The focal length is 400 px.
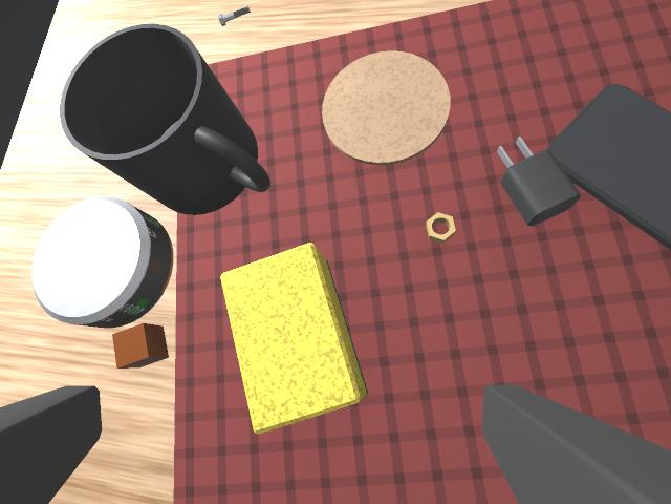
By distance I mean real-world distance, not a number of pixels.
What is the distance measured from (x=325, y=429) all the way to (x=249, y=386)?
5.8 centimetres

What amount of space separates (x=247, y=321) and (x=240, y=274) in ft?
0.09

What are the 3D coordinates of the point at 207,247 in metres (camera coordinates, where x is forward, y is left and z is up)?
(0.280, 0.090, 0.003)

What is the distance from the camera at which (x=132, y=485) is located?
0.25 meters

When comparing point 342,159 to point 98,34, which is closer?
point 342,159

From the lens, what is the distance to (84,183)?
1.035ft

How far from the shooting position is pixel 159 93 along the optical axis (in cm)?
28.1

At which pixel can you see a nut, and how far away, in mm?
(444, 219), 250 mm

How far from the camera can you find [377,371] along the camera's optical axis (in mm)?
239

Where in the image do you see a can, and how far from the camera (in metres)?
[102,264], 0.251 metres

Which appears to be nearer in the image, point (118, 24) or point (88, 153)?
point (88, 153)

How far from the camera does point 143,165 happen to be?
21.8 centimetres

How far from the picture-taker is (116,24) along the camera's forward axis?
0.35 metres

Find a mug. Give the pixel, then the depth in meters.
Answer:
(145,105), 0.281 meters

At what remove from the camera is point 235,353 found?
0.843 ft

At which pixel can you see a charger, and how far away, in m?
[538, 185], 0.228 m

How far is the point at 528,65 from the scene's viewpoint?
0.27m

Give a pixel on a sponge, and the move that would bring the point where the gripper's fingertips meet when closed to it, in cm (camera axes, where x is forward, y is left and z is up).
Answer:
(291, 338), offset (11.0, 1.2, -0.6)

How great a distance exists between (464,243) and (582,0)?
0.20 m

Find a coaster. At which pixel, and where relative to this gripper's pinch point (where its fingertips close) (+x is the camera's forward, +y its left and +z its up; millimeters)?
[386,107], offset (178, -46, 140)

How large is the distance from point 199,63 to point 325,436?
22.1 centimetres

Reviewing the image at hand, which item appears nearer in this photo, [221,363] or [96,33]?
[221,363]

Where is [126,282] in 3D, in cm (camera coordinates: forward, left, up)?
(24.4, 12.7, -1.9)
